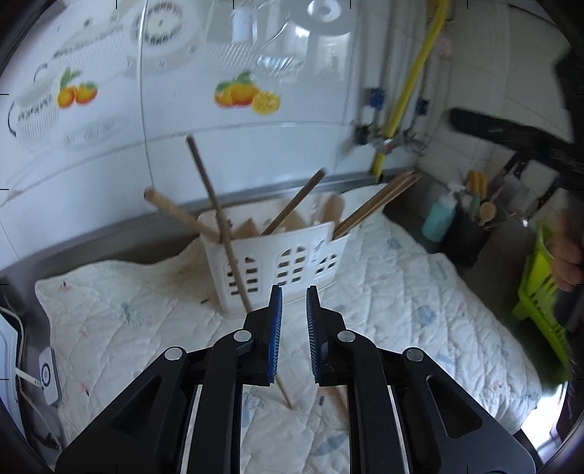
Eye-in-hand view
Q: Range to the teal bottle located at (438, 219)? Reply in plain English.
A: It's 473 mm away.
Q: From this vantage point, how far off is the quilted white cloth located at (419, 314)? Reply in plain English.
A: Approximately 325 mm.
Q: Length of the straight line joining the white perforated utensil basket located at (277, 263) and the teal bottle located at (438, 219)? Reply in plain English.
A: Roughly 435 mm in a straight line.
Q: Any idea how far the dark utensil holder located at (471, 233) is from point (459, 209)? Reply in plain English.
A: The distance is about 69 mm.
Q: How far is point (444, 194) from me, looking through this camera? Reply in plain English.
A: Depth: 462 mm.
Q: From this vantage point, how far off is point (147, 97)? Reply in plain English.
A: That's 196 mm.
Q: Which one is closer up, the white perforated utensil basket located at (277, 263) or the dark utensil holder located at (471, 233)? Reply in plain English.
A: The white perforated utensil basket is closer.
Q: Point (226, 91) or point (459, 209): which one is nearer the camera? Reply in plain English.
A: Point (226, 91) sits closer.
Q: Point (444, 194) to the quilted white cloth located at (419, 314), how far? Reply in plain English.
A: Somewhere around 315 mm.
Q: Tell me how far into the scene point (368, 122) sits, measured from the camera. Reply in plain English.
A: Maybe 400 mm.
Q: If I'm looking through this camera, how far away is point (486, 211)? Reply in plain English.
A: The depth is 420 mm.
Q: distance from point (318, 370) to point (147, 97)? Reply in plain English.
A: Roughly 318 mm in a straight line.
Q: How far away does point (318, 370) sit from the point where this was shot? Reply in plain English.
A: Looks like 66 mm.
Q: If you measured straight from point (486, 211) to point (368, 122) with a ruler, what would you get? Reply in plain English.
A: Close to 384 mm.
